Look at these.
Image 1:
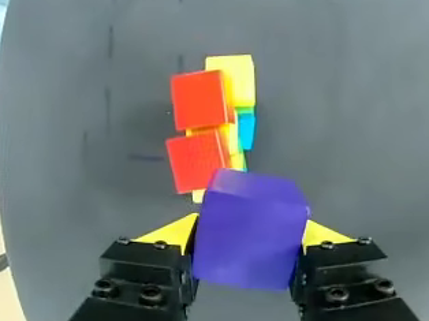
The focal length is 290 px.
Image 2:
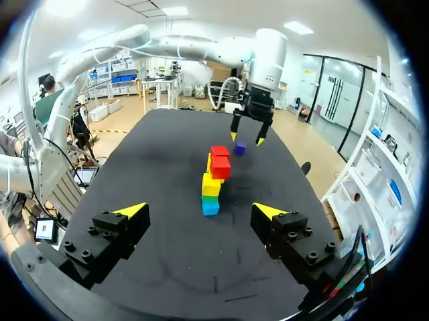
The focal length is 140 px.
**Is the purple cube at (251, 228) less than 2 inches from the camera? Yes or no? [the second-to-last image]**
no

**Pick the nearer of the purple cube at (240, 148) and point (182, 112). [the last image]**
the purple cube at (240, 148)

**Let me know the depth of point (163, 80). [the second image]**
75.2 inches

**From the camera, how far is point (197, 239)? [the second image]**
9.4 inches

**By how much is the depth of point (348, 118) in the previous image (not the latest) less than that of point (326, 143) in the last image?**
92.3 inches

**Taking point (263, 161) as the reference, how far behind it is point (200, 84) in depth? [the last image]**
131.2 inches

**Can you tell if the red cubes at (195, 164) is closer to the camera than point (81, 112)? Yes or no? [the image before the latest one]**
yes

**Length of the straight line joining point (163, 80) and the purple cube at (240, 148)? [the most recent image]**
78.4 inches

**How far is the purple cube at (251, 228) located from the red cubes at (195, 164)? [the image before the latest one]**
3.2 inches

